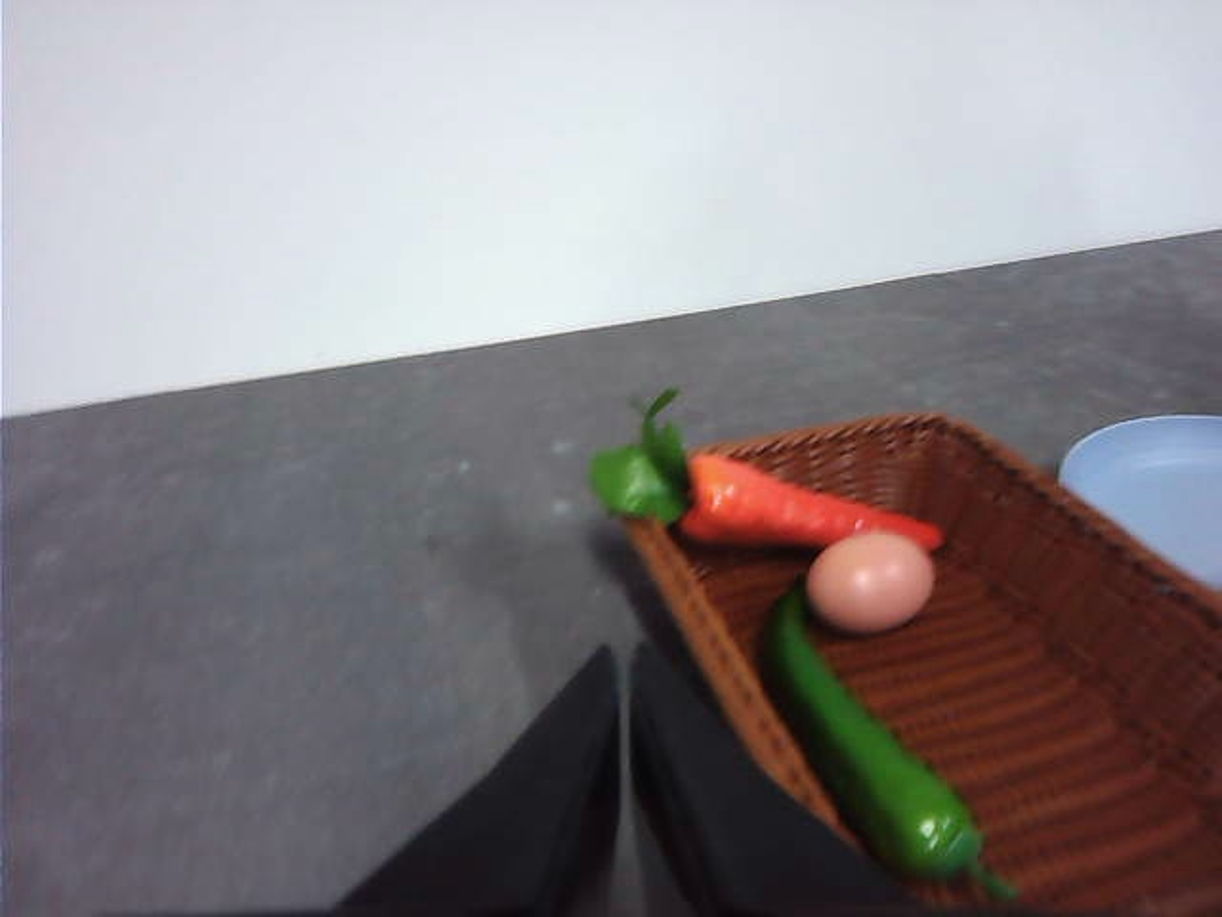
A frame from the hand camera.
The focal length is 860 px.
### In camera depth, does carrying the plate at column 1148, row 472 to the green pepper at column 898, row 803 take it farther from the lens or closer to the lens?
closer

### Relative position in the image: is the green pepper right or left of the plate at column 1148, row 472?
left

### With the plate at column 1148, row 472 as the goal, is the required motion of the red-orange carrot to the left or to the right in the image?
right

### To get the tan-pink egg to the green pepper, which way does it have to go in the frame: down or up?
down

